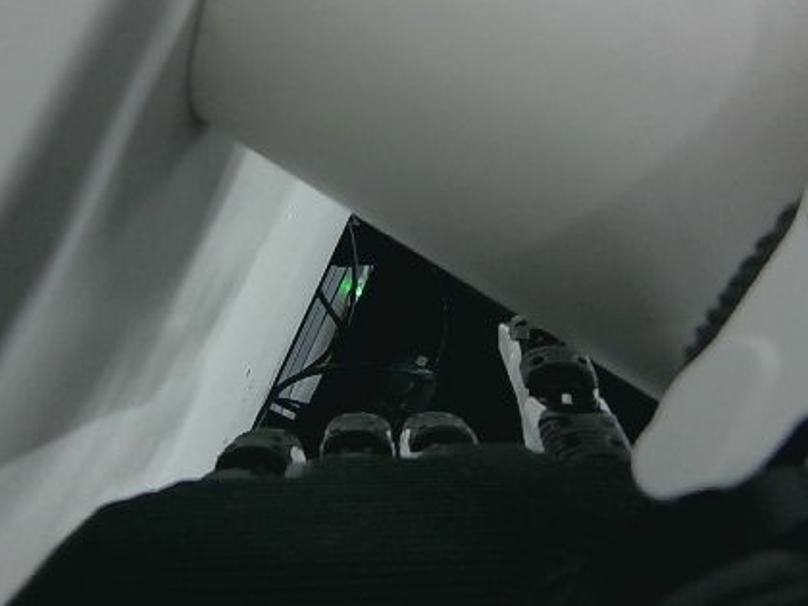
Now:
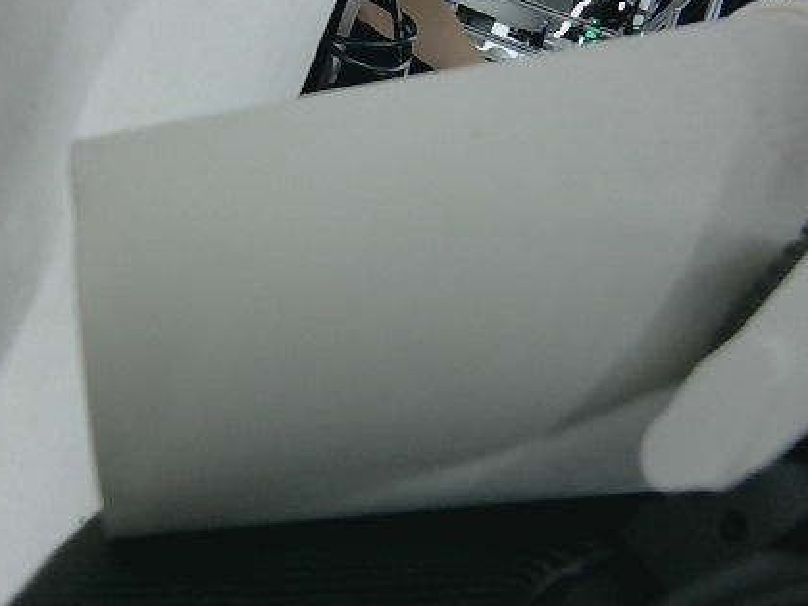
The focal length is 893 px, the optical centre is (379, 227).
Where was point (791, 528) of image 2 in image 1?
on the gripper
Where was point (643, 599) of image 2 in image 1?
on the gripper
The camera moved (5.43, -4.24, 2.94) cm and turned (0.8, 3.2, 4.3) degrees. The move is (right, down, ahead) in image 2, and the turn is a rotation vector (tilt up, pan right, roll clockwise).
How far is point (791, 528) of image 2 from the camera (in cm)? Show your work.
In image 1: it moves with the camera, so can't triangulate
Depth by eye ≈ 8.0 cm
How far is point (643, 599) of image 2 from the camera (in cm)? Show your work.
In image 1: it moves with the camera, so can't triangulate
Depth by eye ≈ 8.6 cm
